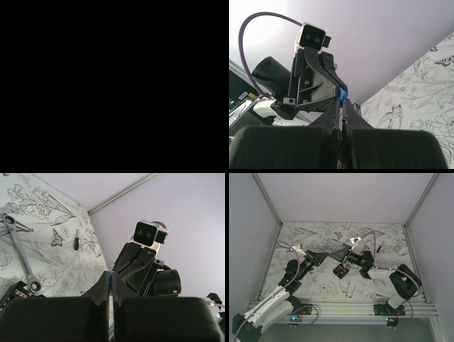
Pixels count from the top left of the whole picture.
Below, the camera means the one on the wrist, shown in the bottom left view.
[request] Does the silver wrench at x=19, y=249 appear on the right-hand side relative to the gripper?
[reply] no
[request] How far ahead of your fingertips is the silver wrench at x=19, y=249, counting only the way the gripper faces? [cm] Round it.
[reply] 18 centimetres
